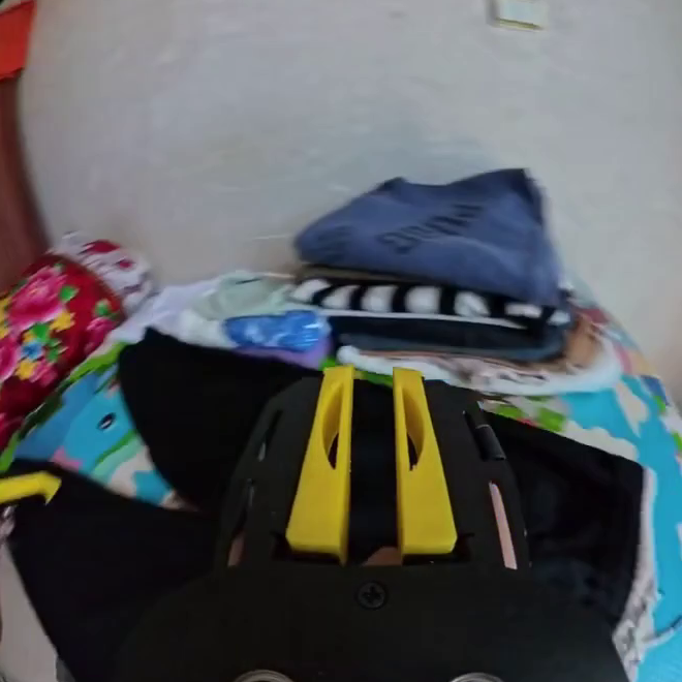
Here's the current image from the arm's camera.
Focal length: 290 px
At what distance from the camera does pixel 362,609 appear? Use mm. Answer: ~38 mm
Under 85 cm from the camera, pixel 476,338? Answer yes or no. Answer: Yes
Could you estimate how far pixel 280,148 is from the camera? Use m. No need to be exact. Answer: ~0.81 m
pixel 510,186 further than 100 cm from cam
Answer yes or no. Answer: No
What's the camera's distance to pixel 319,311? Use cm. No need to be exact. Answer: ~59 cm
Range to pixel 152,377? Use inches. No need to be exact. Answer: ~27 in
